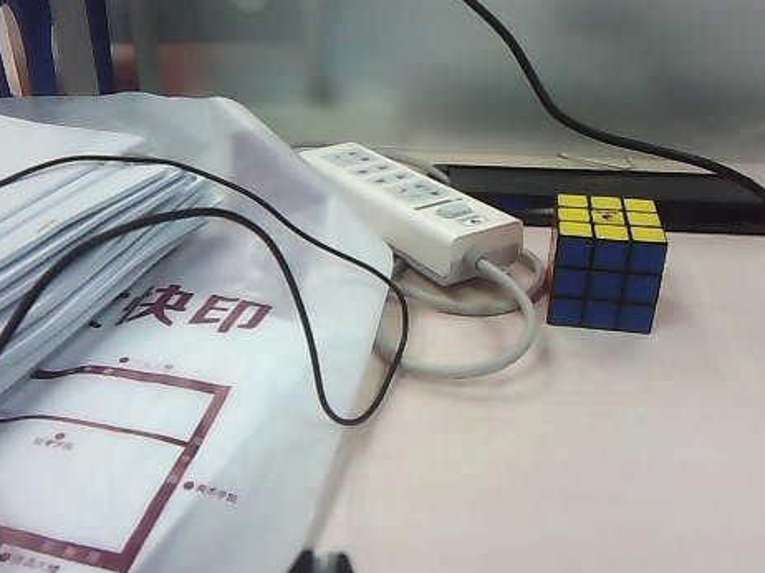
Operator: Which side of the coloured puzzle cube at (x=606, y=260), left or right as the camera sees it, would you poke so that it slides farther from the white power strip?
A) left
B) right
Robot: A)
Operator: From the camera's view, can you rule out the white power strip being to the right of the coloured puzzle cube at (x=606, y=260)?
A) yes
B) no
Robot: A)
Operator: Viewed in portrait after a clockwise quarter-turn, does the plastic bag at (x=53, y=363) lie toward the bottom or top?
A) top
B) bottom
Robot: A)
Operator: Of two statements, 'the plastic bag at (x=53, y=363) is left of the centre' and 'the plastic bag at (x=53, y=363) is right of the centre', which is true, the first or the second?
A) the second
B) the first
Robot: B)
